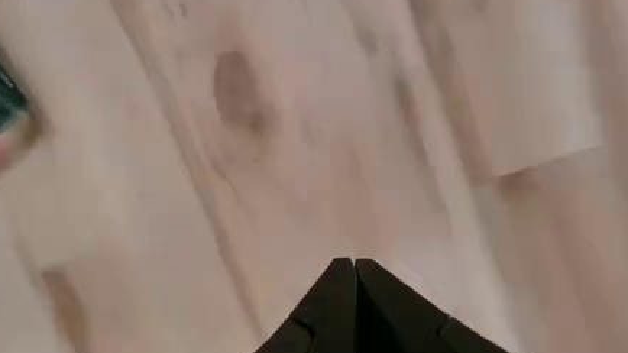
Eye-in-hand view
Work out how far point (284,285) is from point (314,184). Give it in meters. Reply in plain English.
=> ~0.041 meters
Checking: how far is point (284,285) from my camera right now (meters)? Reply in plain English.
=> Looks like 0.177 meters.
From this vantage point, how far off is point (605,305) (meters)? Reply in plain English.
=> Roughly 0.157 meters from the viewpoint.
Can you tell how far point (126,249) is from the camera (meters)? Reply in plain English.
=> That's 0.187 meters.
